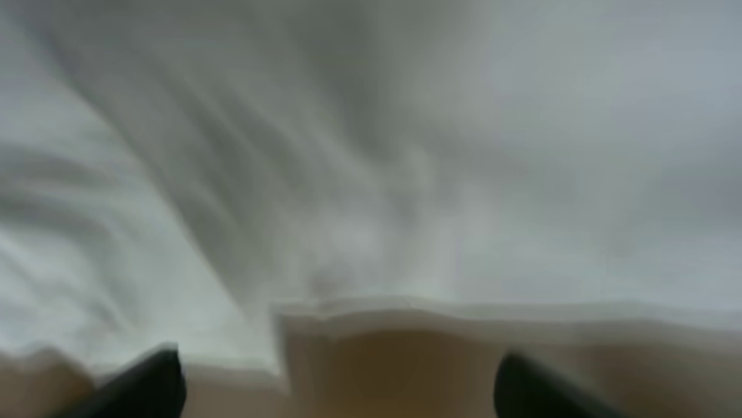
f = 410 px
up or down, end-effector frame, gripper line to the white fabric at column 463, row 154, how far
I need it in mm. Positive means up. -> 35
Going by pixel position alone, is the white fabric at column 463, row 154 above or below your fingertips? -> Above
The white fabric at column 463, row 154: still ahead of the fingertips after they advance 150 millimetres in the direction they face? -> No
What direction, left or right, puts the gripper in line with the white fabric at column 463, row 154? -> right
